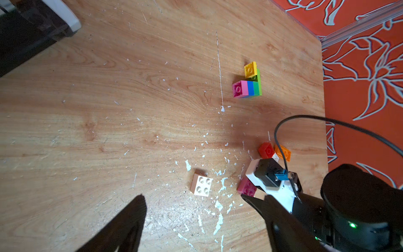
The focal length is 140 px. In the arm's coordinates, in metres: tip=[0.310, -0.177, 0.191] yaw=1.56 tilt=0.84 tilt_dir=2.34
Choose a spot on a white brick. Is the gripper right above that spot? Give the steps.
White brick: at (201, 185)
Where the gripper would land: (138, 162)
Offset right in the picture ≈ 0.117 m
Offset up in the picture ≈ -0.054 m
Picture right, in the arm's axes = (cos(yaw), sin(yaw)) = (cos(1.56), sin(1.56)) = (0.011, 1.000)
Picture up, in the arm's axes = (-sin(yaw), cos(yaw)) = (-1.000, 0.011)
Move = offset right · picture right + offset up · picture up = 0.117 · (0.011, 1.000) + (-0.054) · (-1.000, 0.011) = (0.055, 0.116) m
New position = tip + move = (0.310, -0.177) + (0.055, 0.116) = (0.365, -0.061) m
Length of the move = √(0.055² + 0.116²) = 0.128 m
Lined up (within 0.02 m)? 0.128 ≥ 0.02, so no
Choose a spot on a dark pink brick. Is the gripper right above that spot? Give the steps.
Dark pink brick: at (247, 188)
Where the gripper would land: (138, 162)
Offset right in the picture ≈ 0.229 m
Offset up in the picture ≈ -0.076 m
Picture right, in the arm's axes = (cos(yaw), sin(yaw)) = (cos(1.56), sin(1.56)) = (0.011, 1.000)
Picture up, in the arm's axes = (-sin(yaw), cos(yaw)) = (-1.000, 0.011)
Move = offset right · picture right + offset up · picture up = 0.229 · (0.011, 1.000) + (-0.076) · (-1.000, 0.011) = (0.079, 0.228) m
New position = tip + move = (0.310, -0.177) + (0.079, 0.228) = (0.389, 0.051) m
Length of the move = √(0.079² + 0.228²) = 0.241 m
Lined up (within 0.02 m)? 0.241 ≥ 0.02, so no
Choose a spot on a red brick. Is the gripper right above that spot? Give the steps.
Red brick: at (266, 150)
Where the gripper would land: (138, 162)
Offset right in the picture ≈ 0.318 m
Offset up in the picture ≈ -0.001 m
Picture right, in the arm's axes = (cos(yaw), sin(yaw)) = (cos(1.56), sin(1.56)) = (0.011, 1.000)
Picture up, in the arm's axes = (-sin(yaw), cos(yaw)) = (-1.000, 0.011)
Move = offset right · picture right + offset up · picture up = 0.318 · (0.011, 1.000) + (-0.001) · (-1.000, 0.011) = (0.004, 0.318) m
New position = tip + move = (0.310, -0.177) + (0.004, 0.318) = (0.314, 0.141) m
Length of the move = √(0.004² + 0.318²) = 0.318 m
Lined up (within 0.02 m)? 0.318 ≥ 0.02, so no
